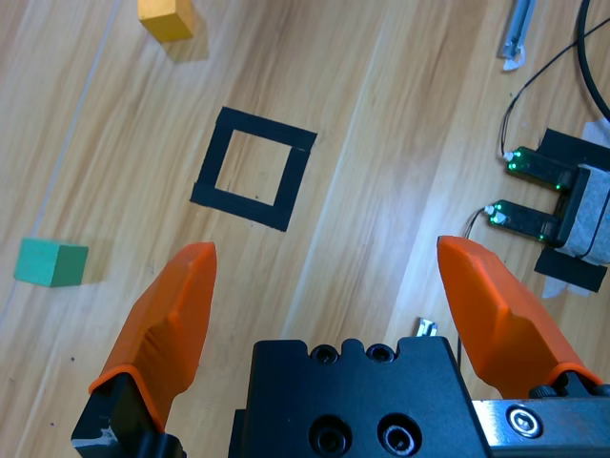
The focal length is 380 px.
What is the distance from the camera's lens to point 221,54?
1.270 feet

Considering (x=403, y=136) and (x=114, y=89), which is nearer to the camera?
(x=403, y=136)

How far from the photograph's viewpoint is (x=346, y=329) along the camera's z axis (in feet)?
1.147

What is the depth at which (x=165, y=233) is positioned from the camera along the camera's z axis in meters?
0.377

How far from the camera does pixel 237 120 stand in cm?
37.9

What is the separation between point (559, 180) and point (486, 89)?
4.26 inches

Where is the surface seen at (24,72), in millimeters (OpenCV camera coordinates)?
(-309, -177, 410)

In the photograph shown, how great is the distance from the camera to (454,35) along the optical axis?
363 mm

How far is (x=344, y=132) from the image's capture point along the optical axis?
1.202 ft

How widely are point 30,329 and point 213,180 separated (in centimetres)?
24.7

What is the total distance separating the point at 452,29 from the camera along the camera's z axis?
364 millimetres

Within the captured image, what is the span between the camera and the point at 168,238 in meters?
0.376

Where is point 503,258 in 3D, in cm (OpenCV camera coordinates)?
(18.2, 2.4, 33.9)

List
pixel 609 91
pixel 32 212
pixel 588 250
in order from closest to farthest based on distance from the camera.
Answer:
pixel 588 250 < pixel 609 91 < pixel 32 212

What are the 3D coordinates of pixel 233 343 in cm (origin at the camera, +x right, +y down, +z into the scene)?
(-6.7, 10.8, 36.0)

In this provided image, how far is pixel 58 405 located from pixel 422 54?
1.651 feet

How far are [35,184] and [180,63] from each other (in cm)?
20.2

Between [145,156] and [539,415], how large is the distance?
39.7 cm

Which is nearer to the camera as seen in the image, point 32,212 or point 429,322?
point 429,322

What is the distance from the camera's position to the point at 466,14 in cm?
36.3

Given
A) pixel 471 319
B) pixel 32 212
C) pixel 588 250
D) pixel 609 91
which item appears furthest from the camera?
pixel 32 212

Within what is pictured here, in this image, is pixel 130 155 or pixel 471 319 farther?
pixel 130 155

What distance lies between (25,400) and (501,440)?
468 mm
